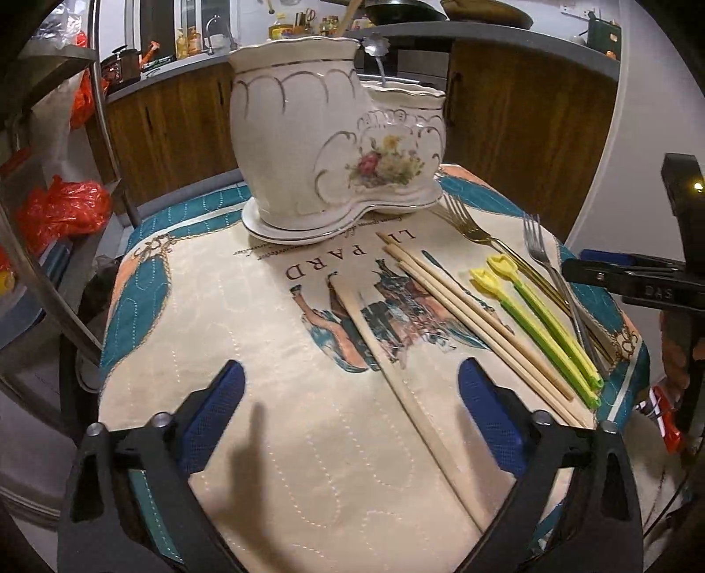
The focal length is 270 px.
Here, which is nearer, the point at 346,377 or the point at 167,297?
the point at 346,377

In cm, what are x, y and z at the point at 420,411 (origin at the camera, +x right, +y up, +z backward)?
(3.5, -6.1, -12.2)

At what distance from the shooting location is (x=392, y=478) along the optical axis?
0.100 m

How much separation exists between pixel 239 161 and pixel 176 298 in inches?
4.22

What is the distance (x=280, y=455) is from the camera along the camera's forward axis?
0.106 m

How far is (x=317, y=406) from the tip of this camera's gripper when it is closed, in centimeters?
2.8

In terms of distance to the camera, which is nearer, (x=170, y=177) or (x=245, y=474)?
(x=245, y=474)

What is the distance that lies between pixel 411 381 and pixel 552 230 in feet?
1.719

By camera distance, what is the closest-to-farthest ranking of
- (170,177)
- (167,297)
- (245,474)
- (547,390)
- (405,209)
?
(245,474) → (547,390) → (167,297) → (405,209) → (170,177)

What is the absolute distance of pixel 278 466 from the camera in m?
0.102

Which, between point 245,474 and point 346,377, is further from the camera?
point 346,377

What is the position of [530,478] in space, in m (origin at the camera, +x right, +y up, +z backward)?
(0.042, -0.044, -0.041)

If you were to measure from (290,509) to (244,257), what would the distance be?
0.175 metres

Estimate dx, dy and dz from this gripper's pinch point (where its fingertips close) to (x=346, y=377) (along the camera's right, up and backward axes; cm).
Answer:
(-0.1, -1.2, -0.6)

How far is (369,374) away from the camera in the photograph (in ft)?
0.453

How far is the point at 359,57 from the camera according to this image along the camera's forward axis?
70.4cm

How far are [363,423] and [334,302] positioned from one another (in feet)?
0.259

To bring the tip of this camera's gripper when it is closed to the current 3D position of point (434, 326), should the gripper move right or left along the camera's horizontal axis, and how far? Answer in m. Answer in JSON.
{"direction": "right", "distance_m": 0.052}

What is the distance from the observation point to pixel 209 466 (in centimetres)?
9.7

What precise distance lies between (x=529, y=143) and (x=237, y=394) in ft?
2.019

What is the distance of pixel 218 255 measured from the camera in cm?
20.1

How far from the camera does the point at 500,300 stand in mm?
173

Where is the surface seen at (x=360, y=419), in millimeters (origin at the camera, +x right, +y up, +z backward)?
(5, -63, -121)

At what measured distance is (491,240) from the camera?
0.733 ft

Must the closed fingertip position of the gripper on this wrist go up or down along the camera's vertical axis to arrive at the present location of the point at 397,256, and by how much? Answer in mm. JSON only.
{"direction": "up", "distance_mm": 59}

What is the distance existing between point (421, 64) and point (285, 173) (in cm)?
69.6

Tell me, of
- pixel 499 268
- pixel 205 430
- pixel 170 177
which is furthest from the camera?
pixel 170 177
